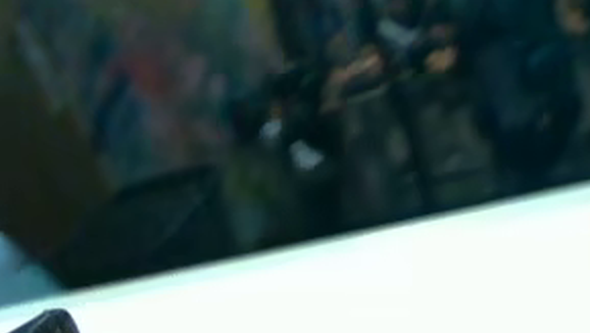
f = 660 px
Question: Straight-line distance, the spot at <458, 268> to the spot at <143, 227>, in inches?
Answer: 14.1 inches

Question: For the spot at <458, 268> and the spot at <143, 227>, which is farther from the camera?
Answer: The spot at <143, 227>, it's more distant.

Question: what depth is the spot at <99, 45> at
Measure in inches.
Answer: The spot at <99, 45> sits about 27.9 inches away.

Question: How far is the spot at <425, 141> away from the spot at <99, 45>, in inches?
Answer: Just about 13.7 inches.

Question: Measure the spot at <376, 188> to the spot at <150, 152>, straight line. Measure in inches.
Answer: 9.7 inches

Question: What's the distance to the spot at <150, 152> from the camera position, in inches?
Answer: Approximately 29.3 inches.

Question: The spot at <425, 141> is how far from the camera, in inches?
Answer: It's 26.2 inches away.

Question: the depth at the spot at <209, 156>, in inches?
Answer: I'd say 28.7 inches.

